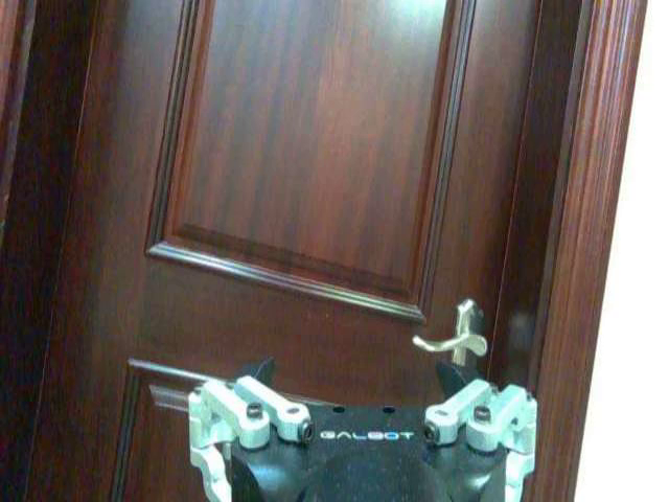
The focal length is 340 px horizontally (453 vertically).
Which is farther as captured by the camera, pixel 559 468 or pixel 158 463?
pixel 158 463

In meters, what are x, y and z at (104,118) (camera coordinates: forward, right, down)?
(0.503, -0.346, -0.147)

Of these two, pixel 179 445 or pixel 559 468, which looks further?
pixel 179 445

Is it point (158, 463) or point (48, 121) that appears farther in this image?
point (158, 463)

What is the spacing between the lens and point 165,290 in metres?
0.520

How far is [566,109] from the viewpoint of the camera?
0.492m

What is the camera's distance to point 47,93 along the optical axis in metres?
0.443

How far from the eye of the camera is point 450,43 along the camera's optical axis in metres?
0.572

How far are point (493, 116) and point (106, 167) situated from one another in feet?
2.015

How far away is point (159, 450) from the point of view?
1.713 feet

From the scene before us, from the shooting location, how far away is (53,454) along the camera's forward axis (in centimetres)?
50.2

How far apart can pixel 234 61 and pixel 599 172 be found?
543mm

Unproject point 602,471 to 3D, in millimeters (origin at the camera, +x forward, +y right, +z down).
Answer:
(492, 379, 237)

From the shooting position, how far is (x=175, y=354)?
0.522 m

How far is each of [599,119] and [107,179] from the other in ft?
2.313

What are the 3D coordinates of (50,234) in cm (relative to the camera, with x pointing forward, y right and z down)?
(47.4, -40.1, -1.8)

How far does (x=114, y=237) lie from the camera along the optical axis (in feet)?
1.667

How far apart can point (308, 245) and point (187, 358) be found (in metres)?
0.227

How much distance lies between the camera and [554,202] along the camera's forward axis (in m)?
0.487

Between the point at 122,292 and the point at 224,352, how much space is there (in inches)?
6.44

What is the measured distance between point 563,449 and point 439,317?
0.694ft
